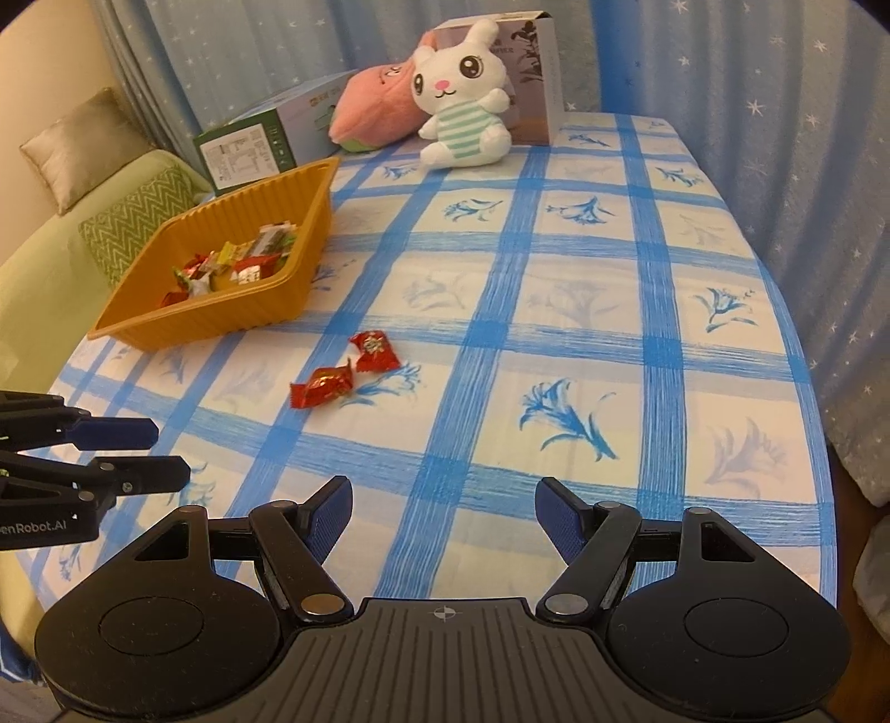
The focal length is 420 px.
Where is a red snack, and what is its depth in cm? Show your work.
Pixel: (378, 357)
Endpoints: (371, 331), (379, 372)
Size in the image = √((379 - 371)² + (372 - 331)²) = 42 px
Physical size ≈ 2.9 cm
Distance = focal length · physical size / size in the image = 420 · 2.9 / 42 = 29.0 cm
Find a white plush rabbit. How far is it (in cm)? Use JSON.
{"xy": [459, 84], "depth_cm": 37.5}
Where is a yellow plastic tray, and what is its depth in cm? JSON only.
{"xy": [298, 197], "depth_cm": 41.2}
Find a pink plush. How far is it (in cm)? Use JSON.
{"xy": [378, 111], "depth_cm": 49.1}
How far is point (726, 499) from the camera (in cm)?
18.0
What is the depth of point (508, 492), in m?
0.214
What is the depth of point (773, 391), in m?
0.209
